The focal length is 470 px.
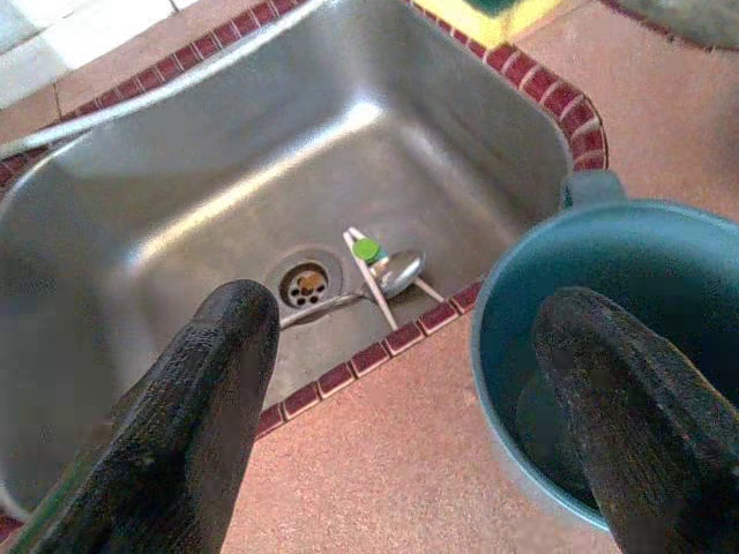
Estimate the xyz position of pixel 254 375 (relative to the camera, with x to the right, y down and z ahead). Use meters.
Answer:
(-0.023, 0.019, 0.088)

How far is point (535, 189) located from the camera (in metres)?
0.331

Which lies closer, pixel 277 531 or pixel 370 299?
pixel 277 531

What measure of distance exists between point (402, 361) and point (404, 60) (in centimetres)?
30.5

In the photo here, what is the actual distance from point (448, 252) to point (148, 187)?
292 mm

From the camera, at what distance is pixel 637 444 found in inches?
2.69

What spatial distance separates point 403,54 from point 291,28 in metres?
0.098

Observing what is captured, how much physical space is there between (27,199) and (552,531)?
1.446 feet

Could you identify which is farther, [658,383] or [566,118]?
[566,118]

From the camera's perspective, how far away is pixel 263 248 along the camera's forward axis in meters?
0.471

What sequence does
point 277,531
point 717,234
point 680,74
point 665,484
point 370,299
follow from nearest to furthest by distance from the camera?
1. point 665,484
2. point 717,234
3. point 277,531
4. point 680,74
5. point 370,299

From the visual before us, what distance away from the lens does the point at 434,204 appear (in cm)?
43.9

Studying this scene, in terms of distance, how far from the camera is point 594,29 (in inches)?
11.26

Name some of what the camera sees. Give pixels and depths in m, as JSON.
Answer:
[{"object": "spoon", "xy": [394, 271], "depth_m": 0.401}]

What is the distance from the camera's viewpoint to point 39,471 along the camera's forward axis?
27.4 cm

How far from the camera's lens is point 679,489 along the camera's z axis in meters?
0.060

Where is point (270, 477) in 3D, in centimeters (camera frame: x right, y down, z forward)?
(-4.6, 9.1, 20.8)

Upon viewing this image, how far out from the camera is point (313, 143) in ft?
1.608
